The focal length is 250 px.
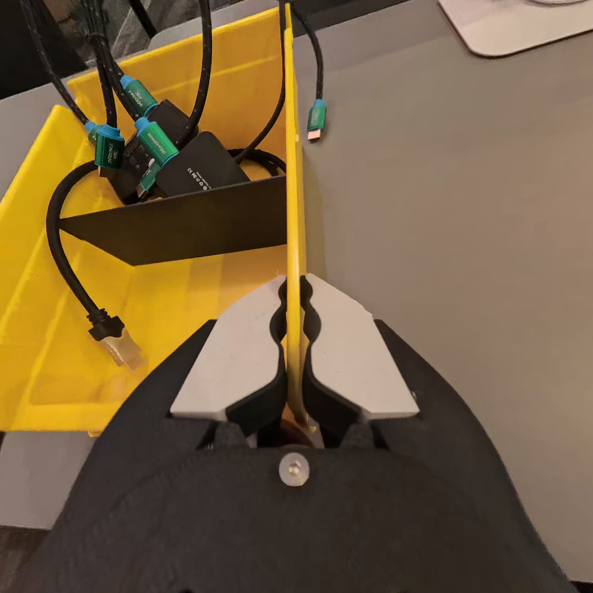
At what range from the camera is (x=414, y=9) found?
0.32 m

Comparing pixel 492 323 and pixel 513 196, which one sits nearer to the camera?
pixel 492 323

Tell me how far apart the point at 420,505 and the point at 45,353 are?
0.797 feet

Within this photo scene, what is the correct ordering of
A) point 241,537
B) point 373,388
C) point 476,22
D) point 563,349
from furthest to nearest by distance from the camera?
1. point 476,22
2. point 563,349
3. point 373,388
4. point 241,537

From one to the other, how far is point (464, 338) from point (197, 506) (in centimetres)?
18.4

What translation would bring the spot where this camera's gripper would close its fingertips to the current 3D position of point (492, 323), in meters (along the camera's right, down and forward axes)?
(0.134, 0.029, 0.027)

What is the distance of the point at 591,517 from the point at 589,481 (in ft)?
0.05

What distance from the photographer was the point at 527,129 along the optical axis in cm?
21.9

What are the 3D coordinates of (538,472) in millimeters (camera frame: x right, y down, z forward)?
(134, 97, 138)

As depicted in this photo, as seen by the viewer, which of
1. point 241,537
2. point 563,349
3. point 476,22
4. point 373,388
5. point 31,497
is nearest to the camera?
point 241,537

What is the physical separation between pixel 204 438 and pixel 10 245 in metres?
0.22

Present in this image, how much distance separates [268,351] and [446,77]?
1.164ft

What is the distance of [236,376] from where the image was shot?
0.07 m

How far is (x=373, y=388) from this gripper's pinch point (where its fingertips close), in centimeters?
8.5

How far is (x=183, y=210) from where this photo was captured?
18.5 centimetres

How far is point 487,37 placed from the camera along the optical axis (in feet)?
0.88

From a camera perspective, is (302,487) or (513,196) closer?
(302,487)

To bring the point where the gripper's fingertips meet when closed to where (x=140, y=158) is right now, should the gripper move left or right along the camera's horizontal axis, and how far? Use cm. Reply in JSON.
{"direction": "left", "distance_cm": 13.0}

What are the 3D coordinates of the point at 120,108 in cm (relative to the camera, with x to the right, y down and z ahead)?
(-17.2, -18.5, 24.4)

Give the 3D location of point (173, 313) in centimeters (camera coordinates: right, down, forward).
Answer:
(-11.2, 1.6, 22.5)

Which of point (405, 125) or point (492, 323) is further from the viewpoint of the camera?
point (405, 125)

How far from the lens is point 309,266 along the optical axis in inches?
8.64

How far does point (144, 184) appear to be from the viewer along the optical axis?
20.2 cm

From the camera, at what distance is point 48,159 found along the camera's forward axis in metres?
0.20

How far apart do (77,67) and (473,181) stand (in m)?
1.01

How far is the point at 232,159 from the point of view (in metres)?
0.20

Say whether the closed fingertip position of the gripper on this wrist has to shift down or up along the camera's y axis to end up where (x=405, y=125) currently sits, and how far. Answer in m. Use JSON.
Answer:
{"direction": "up", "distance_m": 0.164}
